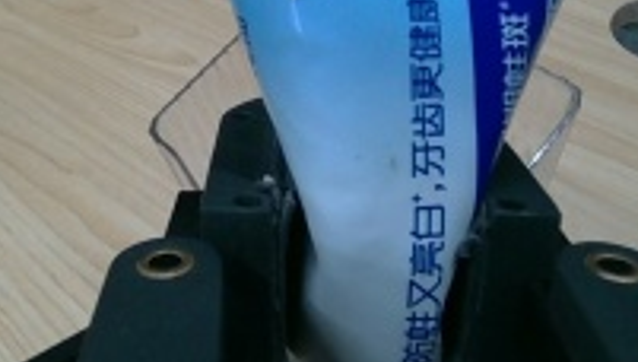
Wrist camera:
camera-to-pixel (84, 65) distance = 0.403 m
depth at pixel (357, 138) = 0.071 m
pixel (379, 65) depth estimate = 0.069 m
